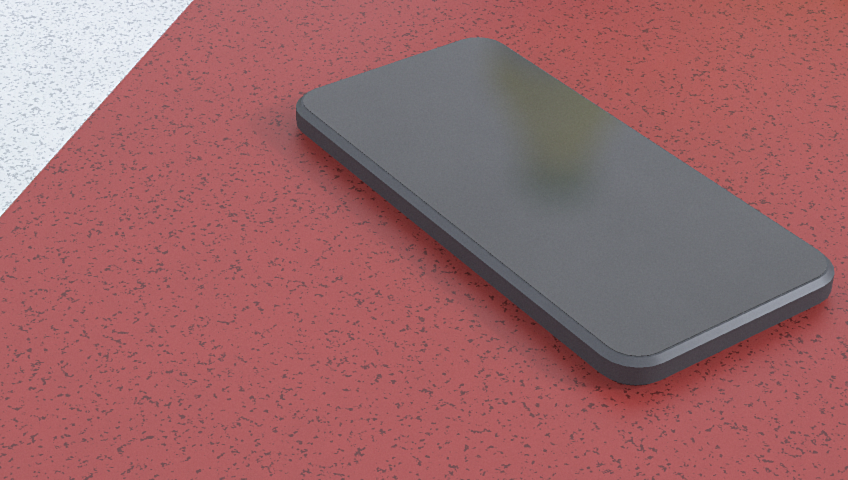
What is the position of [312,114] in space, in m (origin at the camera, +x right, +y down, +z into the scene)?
(-0.030, -0.034, 0.477)

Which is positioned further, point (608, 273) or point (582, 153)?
point (582, 153)

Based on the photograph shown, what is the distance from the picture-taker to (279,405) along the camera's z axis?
39.0cm

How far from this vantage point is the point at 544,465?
14.76 inches

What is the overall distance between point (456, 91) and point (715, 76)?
81 mm

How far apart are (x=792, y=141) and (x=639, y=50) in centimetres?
6.3

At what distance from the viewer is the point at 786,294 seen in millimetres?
413

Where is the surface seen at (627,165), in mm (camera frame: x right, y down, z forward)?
(53, -19, 458)

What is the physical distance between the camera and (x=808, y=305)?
418 mm

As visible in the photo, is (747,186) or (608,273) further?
(747,186)

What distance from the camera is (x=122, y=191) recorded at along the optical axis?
1.506ft

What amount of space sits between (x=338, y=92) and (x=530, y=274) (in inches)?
3.84

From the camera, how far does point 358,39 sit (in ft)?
1.73

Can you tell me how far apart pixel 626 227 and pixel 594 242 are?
1.1 centimetres

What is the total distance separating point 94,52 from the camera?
2124 mm

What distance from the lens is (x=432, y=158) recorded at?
45.9cm

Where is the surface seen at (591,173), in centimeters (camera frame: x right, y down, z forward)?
(4.3, -1.7, 45.4)

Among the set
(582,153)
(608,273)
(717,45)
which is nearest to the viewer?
(608,273)

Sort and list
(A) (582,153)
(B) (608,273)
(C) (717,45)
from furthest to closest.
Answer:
(C) (717,45) > (A) (582,153) > (B) (608,273)

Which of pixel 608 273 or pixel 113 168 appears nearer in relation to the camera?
pixel 608 273

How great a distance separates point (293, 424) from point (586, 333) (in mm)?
70

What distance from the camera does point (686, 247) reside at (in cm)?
42.8
